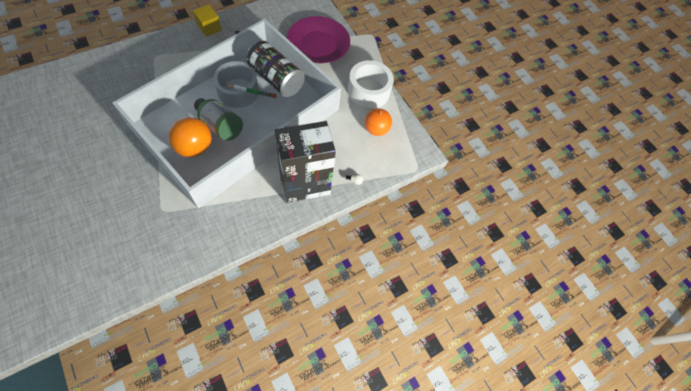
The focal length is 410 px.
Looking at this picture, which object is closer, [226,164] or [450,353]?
[226,164]

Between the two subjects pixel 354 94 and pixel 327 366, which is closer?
pixel 354 94

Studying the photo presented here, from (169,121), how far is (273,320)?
825 mm

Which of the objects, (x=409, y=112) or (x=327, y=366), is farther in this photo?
(x=327, y=366)

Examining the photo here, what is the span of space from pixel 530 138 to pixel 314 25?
1265 mm

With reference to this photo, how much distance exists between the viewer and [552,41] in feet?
7.13

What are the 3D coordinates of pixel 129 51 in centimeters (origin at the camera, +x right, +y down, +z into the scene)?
(-50.9, -33.9, 96.7)

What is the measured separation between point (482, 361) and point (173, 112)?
4.182ft

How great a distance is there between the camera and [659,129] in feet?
6.50

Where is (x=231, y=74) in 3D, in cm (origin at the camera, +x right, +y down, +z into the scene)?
(-26.2, -27.6, 93.8)

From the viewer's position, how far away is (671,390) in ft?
4.79

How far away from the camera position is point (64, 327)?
0.70 metres

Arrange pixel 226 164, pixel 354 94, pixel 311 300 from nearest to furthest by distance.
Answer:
1. pixel 226 164
2. pixel 354 94
3. pixel 311 300

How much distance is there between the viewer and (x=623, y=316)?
61.50 inches

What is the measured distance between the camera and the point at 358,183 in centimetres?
85.5

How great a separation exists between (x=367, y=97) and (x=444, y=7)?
62.57 inches

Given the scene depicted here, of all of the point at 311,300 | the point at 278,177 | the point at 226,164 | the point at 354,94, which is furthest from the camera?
the point at 311,300

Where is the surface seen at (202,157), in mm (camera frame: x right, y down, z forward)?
(-299, -79, 860)

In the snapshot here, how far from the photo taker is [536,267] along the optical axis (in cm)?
161.6

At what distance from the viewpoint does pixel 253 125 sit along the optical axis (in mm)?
906

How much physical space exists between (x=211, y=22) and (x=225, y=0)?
128.4cm

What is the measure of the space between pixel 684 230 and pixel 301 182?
182.2cm

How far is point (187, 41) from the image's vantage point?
99.6 cm
